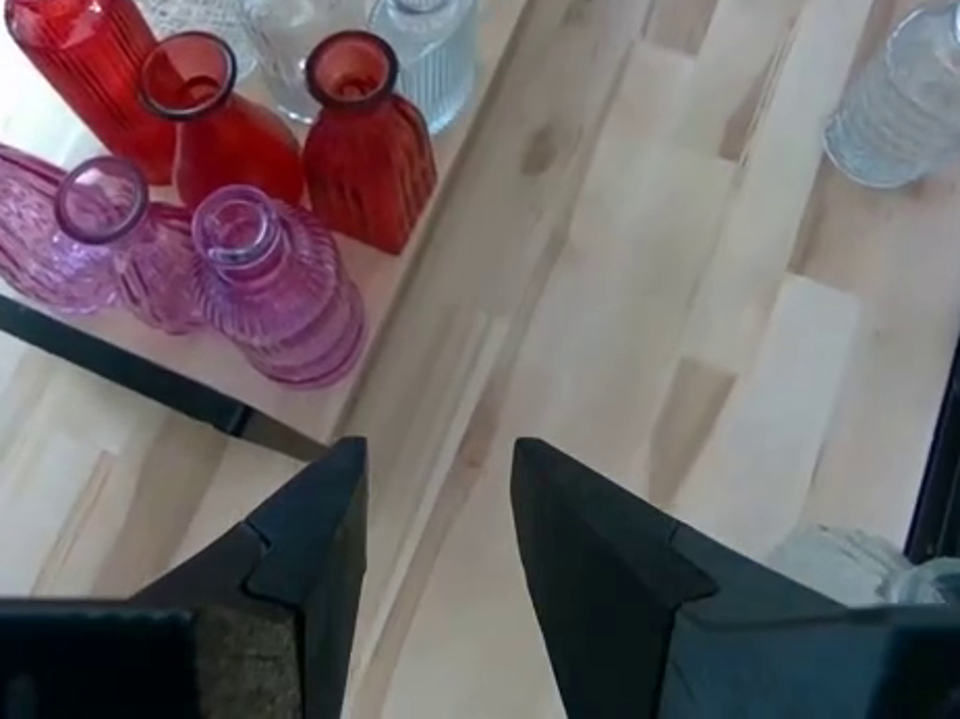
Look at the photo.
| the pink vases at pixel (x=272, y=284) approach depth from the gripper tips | 14.4 cm |
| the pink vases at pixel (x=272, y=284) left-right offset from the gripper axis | 5.3 cm to the left |
